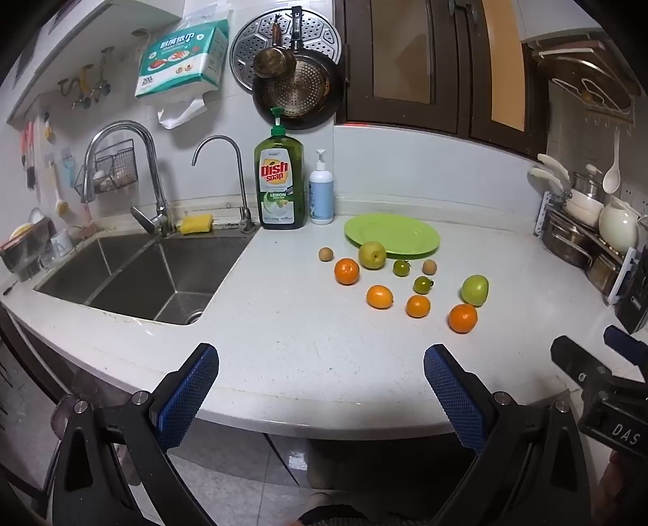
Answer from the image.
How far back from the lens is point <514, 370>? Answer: The depth is 23.6 cm.
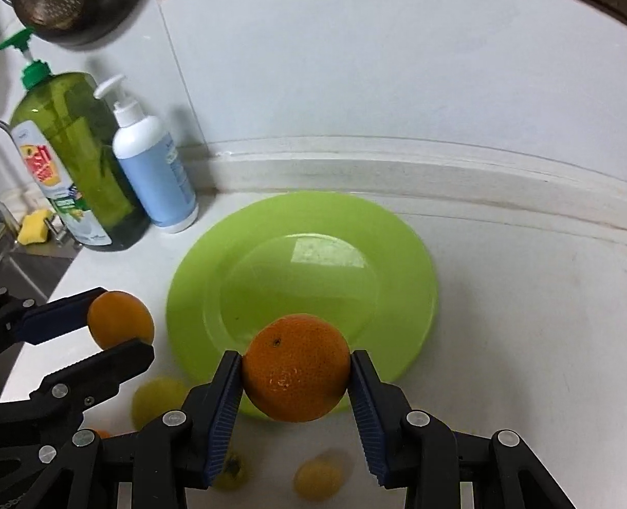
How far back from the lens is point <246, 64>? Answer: The depth is 26.9 cm.
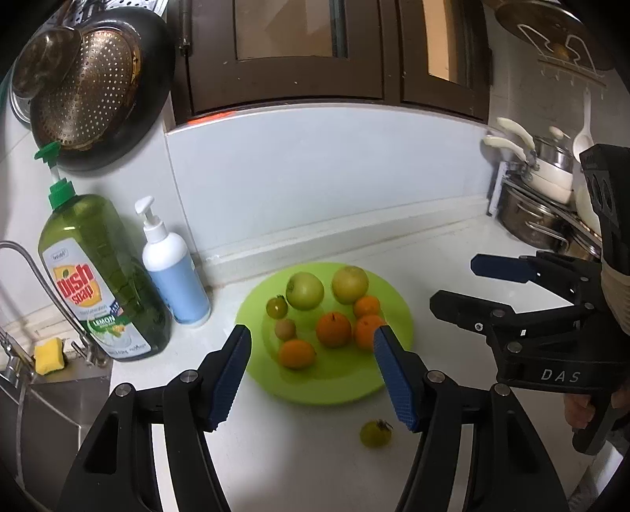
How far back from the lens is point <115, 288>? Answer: The depth is 19.7 cm.
